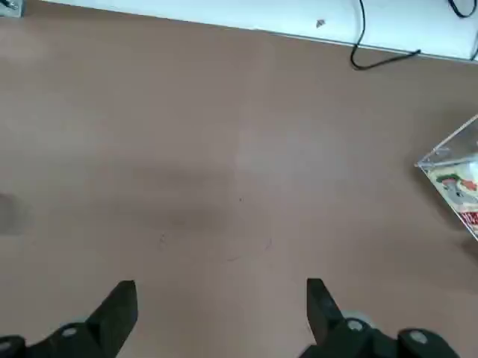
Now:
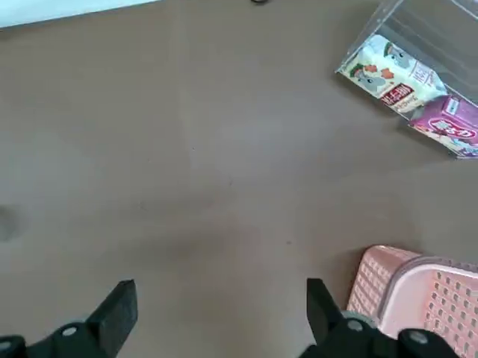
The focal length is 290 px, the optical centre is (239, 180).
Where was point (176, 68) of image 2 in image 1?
[248, 106]
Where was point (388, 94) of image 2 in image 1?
[473, 214]
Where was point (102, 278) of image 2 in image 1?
[90, 306]
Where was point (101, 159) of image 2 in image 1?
[133, 176]
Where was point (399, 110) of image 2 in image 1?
[475, 232]
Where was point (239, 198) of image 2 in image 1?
[269, 266]
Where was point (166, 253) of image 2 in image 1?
[170, 300]
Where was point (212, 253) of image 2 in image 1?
[220, 316]
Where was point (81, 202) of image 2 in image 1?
[96, 216]
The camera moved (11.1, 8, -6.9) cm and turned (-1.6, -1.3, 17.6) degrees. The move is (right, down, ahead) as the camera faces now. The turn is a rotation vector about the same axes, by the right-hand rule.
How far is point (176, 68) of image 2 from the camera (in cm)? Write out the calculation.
In image 1: (248, 106)
Lens distortion: small
Corrected for the turn = (248, 106) rotated by (1.6, 1.3, -17.6) degrees = (230, 97)
Parallax in x = 230 − 176 = 54 px
Pixels from centre = 230 − 239 = -9 px
Depth = (focal length × move right − pixels from centre × move ahead) / parallax = (290 × 11.1 − (-9) × (-6.9)) / 54 = (3219 − 62.1) / 54 = 3156.9 / 54 = 58.5 cm
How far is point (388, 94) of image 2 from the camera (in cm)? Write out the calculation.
In image 1: (473, 214)
Lens distortion: small
Corrected for the turn = (473, 214) rotated by (1.6, 1.3, -17.6) degrees = (482, 132)
Parallax in x = 482 − 388 = 94 px
Pixels from centre = 482 − 239 = 243 px
Depth = (focal length × move right − pixels from centre × move ahead) / parallax = (290 × 11.1 − 243 × (-6.9)) / 94 = (3219 − (-1676.7)) / 94 = 4895.7 / 94 = 52.1 cm
